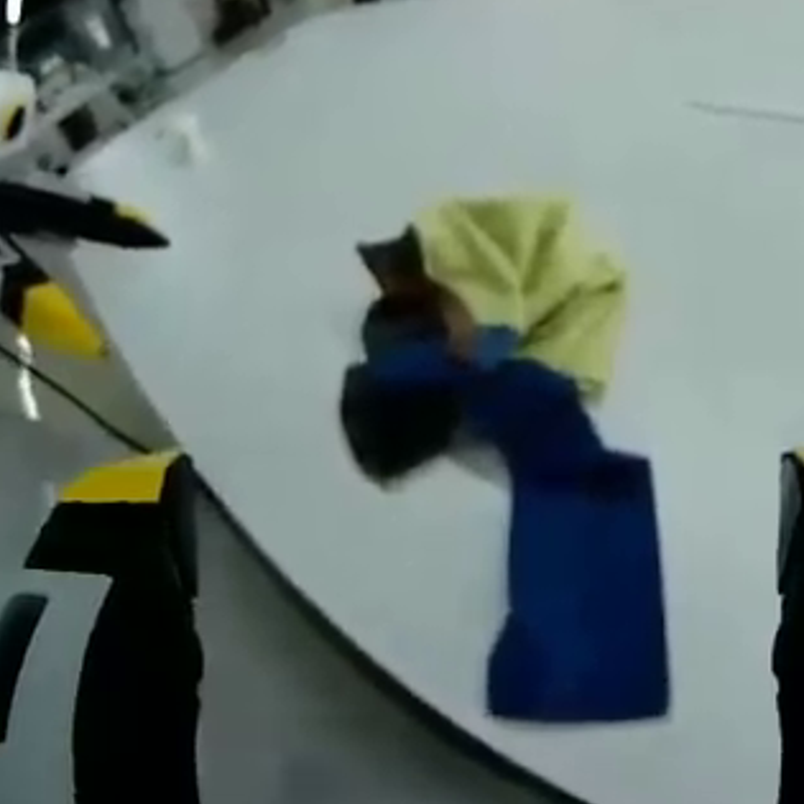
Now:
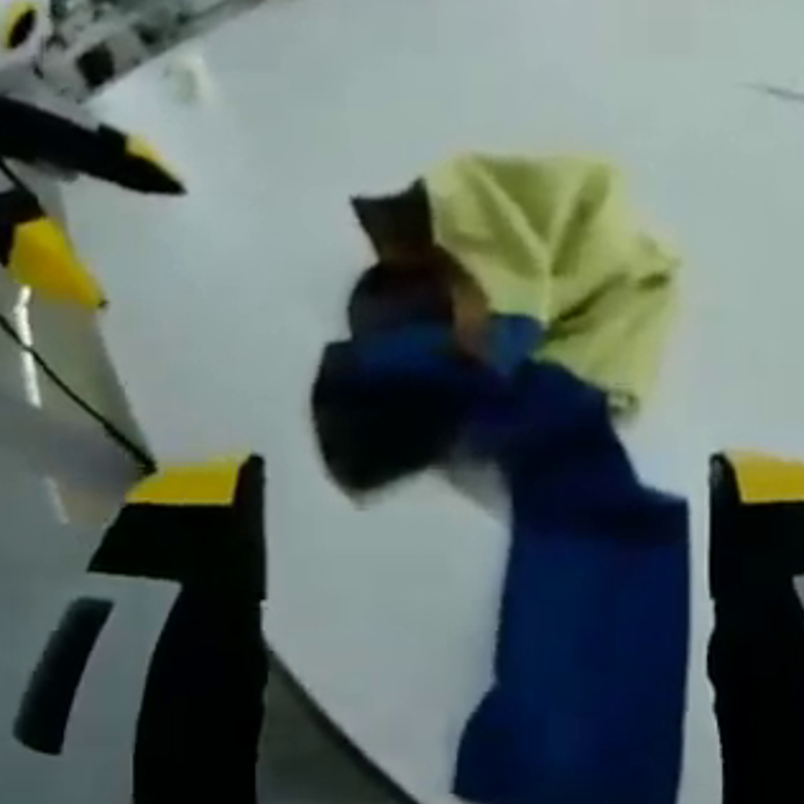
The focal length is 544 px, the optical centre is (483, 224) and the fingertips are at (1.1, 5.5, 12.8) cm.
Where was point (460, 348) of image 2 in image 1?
[455, 357]
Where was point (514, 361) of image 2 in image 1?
[498, 361]
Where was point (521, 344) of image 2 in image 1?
[503, 349]
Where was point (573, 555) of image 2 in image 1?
[562, 510]
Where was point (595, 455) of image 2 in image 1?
[570, 429]
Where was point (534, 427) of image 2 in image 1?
[519, 412]
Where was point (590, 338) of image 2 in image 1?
[559, 339]
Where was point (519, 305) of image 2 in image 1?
[498, 318]
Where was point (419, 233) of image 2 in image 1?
[414, 269]
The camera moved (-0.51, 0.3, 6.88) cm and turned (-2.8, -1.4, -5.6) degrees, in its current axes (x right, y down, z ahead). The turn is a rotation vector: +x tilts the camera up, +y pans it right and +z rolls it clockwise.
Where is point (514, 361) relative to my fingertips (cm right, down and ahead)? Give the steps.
In image 1: (498, 361)
Lens distortion: small
With the camera's turn undone = (498, 361) rotated by (2.8, 1.4, 5.6) degrees = (499, 335)
Parallax in y = 335 - 361 = -26 px
Pixels from centre = 335 - 224 = 111 px
Depth = (focal length * move down - pixels from centre * move ahead) / parallax = (544 * 0.3 - 111 * 6.88) / (-26) = (163.2 - 763.68) / (-26) = -600.48 / (-26) = 23.1 cm
Right of the camera ~ 1.3 cm
Down from the camera ~ 6.0 cm
From the fingertips = (right, down, depth) - fingertips = (1.3, 6.0, 23.1) - (1.1, 5.5, 12.8) = (0.2, 0.5, 10.3) cm
Would the fingertips close on that exact spot? no
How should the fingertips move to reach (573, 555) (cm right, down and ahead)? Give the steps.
In image 1: (562, 510)
Lens distortion: too large to triangulate
Estimated depth ~ 19.4 cm
Right of the camera ~ 3.7 cm
Down from the camera ~ 13.8 cm
From the fingertips = (right, down, depth) - fingertips = (3.7, 13.8, 19.4) - (1.1, 5.5, 12.8) = (2.6, 8.3, 6.6) cm
Would the fingertips close on that exact spot? no
